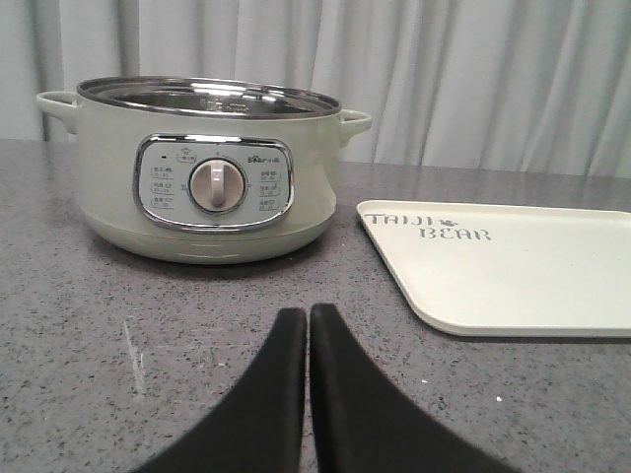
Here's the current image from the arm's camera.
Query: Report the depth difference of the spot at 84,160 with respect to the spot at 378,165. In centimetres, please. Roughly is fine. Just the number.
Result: -42
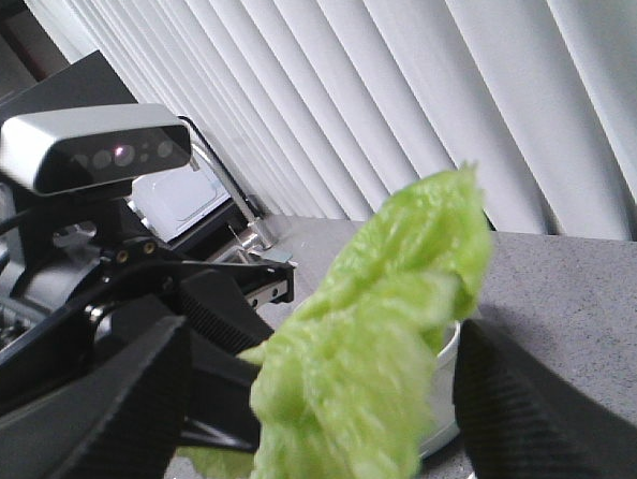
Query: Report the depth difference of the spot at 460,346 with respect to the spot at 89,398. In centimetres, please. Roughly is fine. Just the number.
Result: 3
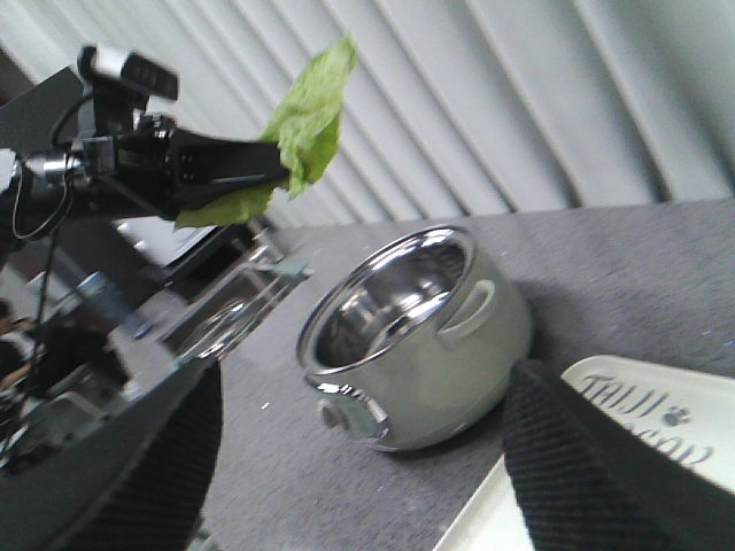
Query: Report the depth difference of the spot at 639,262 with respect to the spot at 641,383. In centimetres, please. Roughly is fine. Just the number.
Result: 16
